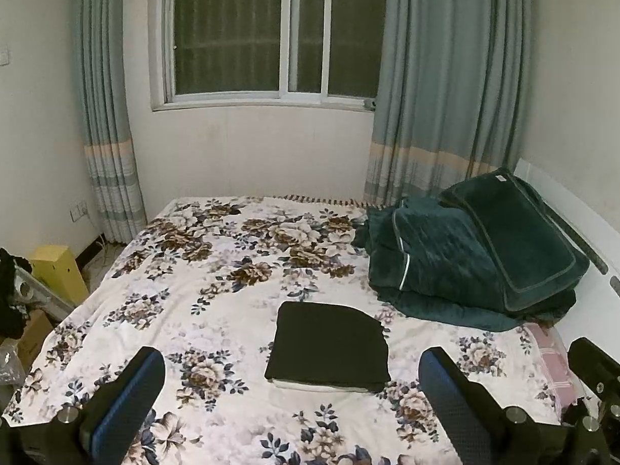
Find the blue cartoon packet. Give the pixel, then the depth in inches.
not in the image

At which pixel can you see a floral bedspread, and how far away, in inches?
(238, 421), 25.3 inches

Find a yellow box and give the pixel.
(61, 269)

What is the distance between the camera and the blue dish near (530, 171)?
no blue dish in view

